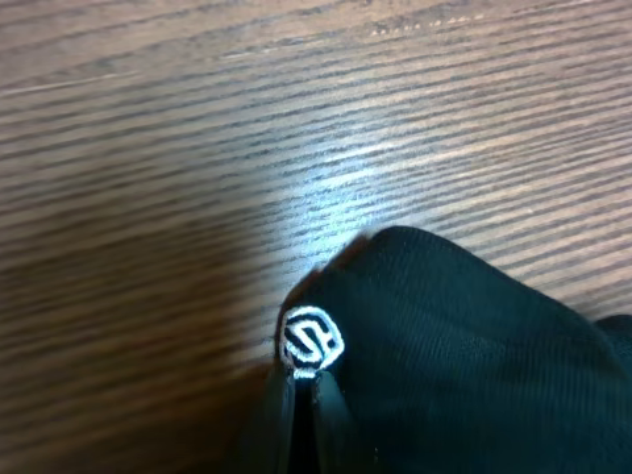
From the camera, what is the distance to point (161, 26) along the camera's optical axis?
3.81 inches

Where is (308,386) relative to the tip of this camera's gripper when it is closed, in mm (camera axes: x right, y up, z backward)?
(2, 4, 11)

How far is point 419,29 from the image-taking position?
0.108 m

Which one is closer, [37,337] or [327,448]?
[327,448]

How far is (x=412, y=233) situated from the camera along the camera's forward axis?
0.098 metres

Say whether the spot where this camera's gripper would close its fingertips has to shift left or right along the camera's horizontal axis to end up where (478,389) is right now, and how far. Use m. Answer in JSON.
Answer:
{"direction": "right", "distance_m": 0.039}

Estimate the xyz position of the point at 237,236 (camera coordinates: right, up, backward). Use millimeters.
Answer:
(-18, 0, -98)

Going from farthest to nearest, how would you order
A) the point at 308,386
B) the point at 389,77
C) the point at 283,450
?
the point at 389,77 → the point at 308,386 → the point at 283,450

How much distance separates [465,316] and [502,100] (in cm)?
5.7

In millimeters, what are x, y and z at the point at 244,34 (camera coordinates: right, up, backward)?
(-17, 48, -100)

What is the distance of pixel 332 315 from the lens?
9.2 cm

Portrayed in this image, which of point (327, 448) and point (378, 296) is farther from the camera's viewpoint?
point (378, 296)

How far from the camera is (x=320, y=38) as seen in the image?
0.103 meters

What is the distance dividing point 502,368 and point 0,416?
4.27 inches

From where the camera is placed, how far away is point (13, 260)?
3.51 inches

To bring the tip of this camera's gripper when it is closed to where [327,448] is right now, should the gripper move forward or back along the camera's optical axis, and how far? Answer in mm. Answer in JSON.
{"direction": "back", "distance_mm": 35}

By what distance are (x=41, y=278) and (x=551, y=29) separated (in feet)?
0.458

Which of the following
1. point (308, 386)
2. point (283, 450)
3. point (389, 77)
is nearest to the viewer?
point (283, 450)

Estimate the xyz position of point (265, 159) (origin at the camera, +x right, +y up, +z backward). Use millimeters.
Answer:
(-12, 18, -100)

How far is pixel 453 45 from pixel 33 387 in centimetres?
12.7

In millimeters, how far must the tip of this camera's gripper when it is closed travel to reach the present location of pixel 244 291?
25

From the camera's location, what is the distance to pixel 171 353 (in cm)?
9.4

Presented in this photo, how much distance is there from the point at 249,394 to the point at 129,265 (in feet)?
0.130

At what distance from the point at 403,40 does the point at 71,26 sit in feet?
0.255

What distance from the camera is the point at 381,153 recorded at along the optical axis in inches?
4.12

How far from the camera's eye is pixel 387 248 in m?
0.095

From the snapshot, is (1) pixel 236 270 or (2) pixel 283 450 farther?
(1) pixel 236 270
